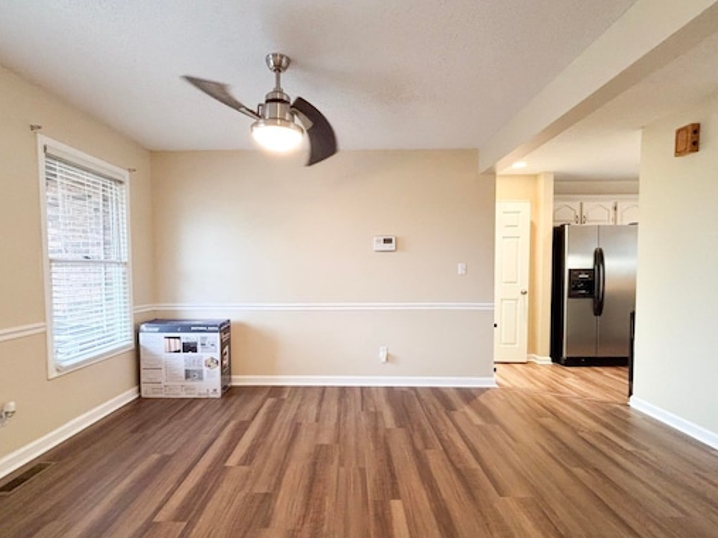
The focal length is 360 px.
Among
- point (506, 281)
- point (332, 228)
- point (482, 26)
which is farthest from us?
point (506, 281)

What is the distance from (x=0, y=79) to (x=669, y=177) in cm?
475

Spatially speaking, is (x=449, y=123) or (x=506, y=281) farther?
(x=506, y=281)

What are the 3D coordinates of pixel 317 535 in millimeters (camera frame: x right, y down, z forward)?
(-193, 1234, 1629)

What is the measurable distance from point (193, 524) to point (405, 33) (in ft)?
8.74

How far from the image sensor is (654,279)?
10.3 feet

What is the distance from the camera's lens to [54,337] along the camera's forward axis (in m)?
2.51

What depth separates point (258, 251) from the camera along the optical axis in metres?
3.86

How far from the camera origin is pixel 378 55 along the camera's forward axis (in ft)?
6.98

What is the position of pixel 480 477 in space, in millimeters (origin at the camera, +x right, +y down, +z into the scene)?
(718, 1245, 2153)

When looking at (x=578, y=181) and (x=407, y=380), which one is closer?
(x=407, y=380)

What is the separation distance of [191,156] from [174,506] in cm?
327

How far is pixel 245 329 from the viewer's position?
3.86 metres

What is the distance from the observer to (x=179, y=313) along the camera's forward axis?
3856mm

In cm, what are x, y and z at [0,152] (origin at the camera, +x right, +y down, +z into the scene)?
(-218, -71, 215)

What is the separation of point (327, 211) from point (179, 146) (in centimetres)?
165

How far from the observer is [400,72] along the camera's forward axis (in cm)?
232

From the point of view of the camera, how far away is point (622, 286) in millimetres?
4801

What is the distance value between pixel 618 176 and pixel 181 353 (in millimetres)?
5810

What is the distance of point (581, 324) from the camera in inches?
190

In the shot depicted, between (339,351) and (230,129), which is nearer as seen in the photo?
(230,129)

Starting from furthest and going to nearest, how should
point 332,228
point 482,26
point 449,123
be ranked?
point 332,228 → point 449,123 → point 482,26

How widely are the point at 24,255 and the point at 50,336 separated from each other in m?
0.59
